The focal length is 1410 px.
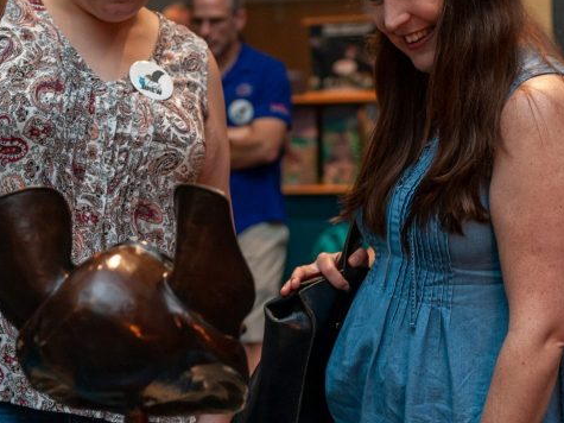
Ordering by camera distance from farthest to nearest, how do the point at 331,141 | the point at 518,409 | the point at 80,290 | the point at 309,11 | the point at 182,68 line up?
the point at 309,11, the point at 331,141, the point at 182,68, the point at 518,409, the point at 80,290

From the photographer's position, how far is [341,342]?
1.91 meters

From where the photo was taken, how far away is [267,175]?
4.80m

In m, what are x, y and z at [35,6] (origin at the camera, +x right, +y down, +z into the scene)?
(-0.35, -0.29, 1.98)

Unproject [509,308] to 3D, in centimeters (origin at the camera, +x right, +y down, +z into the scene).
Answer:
(28, 12, 174)

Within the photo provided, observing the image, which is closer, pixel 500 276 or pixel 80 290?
pixel 80 290

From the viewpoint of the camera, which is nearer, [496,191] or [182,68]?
[496,191]

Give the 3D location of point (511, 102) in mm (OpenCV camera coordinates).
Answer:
(278, -132, 1744)

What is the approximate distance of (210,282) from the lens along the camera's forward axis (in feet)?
4.24

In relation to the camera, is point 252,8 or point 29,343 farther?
point 252,8

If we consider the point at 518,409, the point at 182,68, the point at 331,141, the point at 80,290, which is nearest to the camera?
the point at 80,290

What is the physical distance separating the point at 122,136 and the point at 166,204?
0.13m

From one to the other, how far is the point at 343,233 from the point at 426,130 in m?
4.23

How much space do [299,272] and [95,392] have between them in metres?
0.79

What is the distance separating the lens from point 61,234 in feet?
4.37

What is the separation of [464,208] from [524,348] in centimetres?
19

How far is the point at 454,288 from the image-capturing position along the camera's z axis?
1.80m

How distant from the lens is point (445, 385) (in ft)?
5.89

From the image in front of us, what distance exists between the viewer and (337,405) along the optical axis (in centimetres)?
193

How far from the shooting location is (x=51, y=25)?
6.47 feet

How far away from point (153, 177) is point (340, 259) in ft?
1.00

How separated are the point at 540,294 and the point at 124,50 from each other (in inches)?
27.7

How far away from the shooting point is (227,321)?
1314 millimetres
